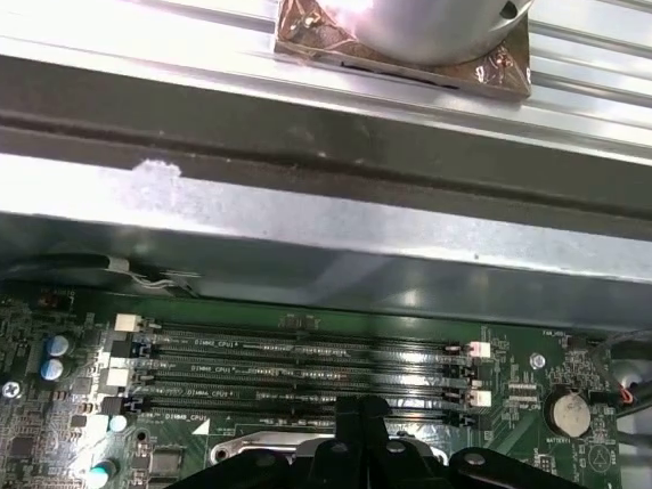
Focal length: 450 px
depth order pixel 372,178 vs pixel 345,2 - farther - Pixel 345,2.
pixel 528,371 distance from viewpoint - 21.8 cm.
range to pixel 368,457 - 11.6 cm.
pixel 455,23 camera range - 23.7 cm.
pixel 217,67 distance from lens - 24.8 cm.
distance from camera to pixel 518,227 - 6.3 cm.
